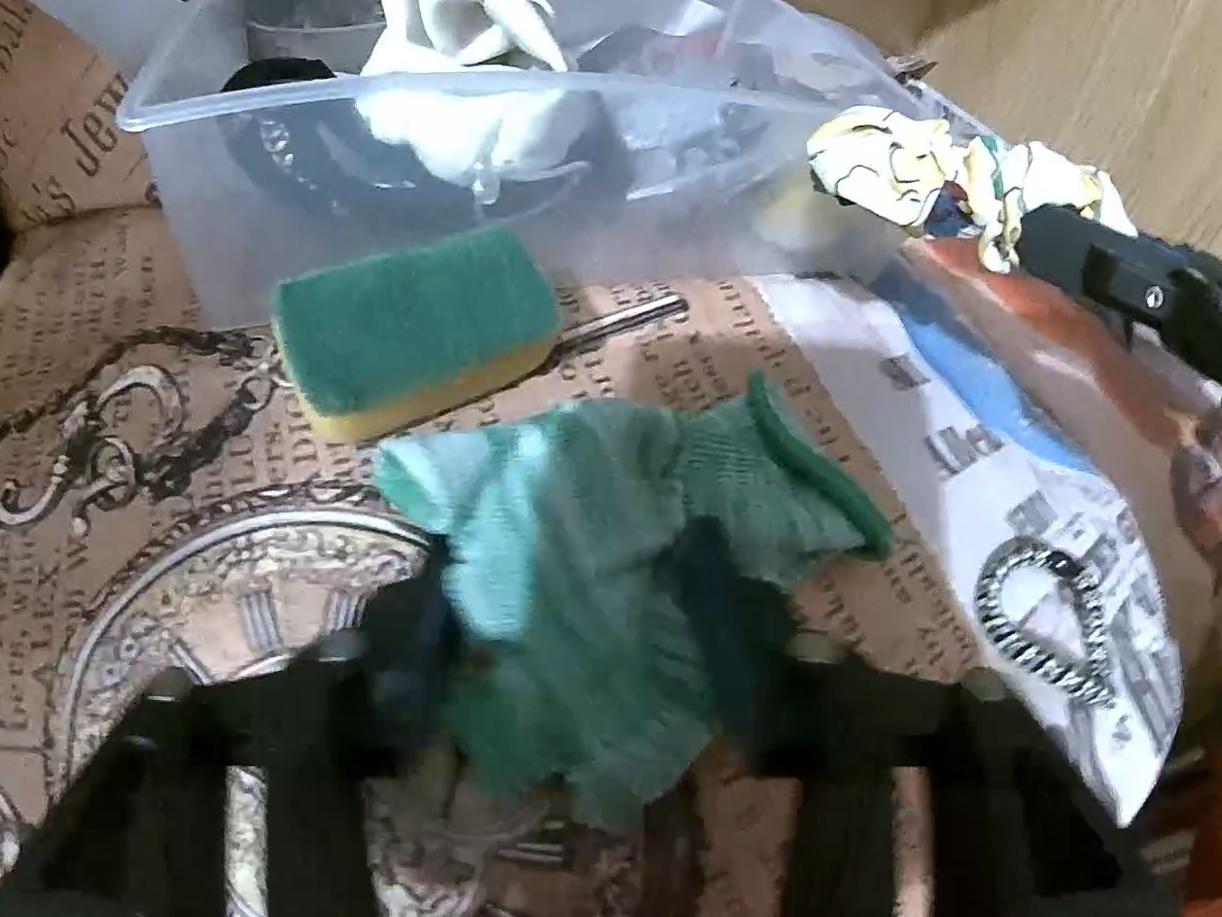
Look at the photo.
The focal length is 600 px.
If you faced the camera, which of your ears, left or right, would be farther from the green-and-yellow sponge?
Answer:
left
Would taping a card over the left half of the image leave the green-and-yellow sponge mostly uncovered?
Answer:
no
